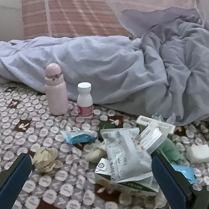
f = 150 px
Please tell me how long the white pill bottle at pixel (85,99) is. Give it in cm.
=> Around 10.8 cm
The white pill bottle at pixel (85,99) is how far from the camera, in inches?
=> Around 17.2 in
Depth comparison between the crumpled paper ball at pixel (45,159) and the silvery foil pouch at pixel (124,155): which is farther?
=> The crumpled paper ball
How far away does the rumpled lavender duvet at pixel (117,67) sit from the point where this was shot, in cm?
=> Around 42.3 cm
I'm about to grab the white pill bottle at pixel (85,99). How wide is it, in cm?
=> Around 4.6 cm
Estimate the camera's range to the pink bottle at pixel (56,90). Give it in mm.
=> Around 429 mm
